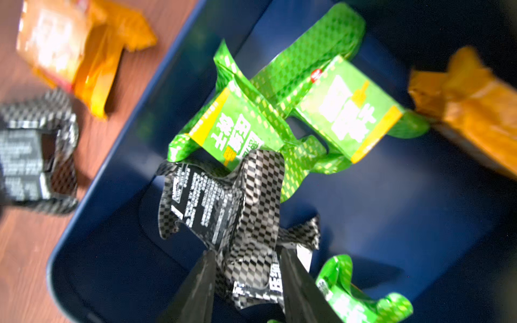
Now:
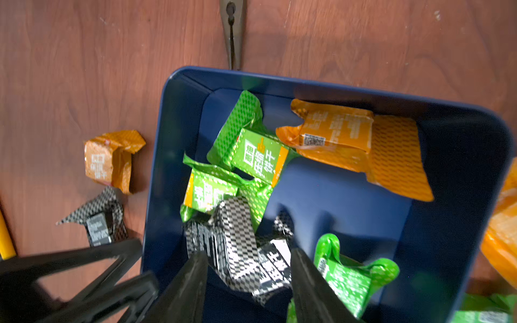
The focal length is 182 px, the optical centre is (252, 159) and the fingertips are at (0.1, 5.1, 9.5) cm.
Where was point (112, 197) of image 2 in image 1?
[64, 111]
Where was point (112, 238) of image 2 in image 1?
[48, 179]
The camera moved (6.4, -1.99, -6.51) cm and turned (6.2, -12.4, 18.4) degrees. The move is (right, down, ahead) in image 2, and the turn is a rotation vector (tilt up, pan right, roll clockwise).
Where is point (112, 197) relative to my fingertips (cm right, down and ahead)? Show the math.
In image 1: (64, 111)
Lens distortion: small
Corrected for the turn = (64, 111) rotated by (-6.2, 12.4, -18.4) degrees = (130, 183)
Shift in x = 130 - 112 = 18 px
Pixels from centre = 130 - 252 = -122 px
Depth = (focal length * move right - pixels from centre * move ahead) / shift = (182 * 6.4 - (-122) * (-6.51)) / 18 = (1164.8 - 794.22) / 18 = 370.58 / 18 = 20.6 cm
Right of the camera ≈ -15.8 cm
Down from the camera ≈ 4.1 cm
From the fingertips = (right, down, depth) - fingertips = (-15.8, 4.1, 20.6) - (0.1, 5.1, 9.5) = (-15.9, -1.0, 11.1) cm
Between the fingers? no
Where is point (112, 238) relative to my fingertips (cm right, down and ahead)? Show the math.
In image 1: (48, 179)
Lens distortion: small
Corrected for the turn = (48, 179) rotated by (-6.2, 12.4, -18.4) degrees = (131, 242)
Shift in x = 131 - 112 = 19 px
Pixels from centre = 131 - 252 = -121 px
Depth = (focal length * move right - pixels from centre * move ahead) / shift = (182 * 6.4 - (-121) * (-6.51)) / 19 = (1164.8 - 787.71) / 19 = 377.09 / 19 = 19.8 cm
Right of the camera ≈ -15.3 cm
Down from the camera ≈ 8.0 cm
From the fingertips = (right, down, depth) - fingertips = (-15.3, 8.0, 19.8) - (0.1, 5.1, 9.5) = (-15.4, 2.9, 10.3) cm
Between the fingers? no
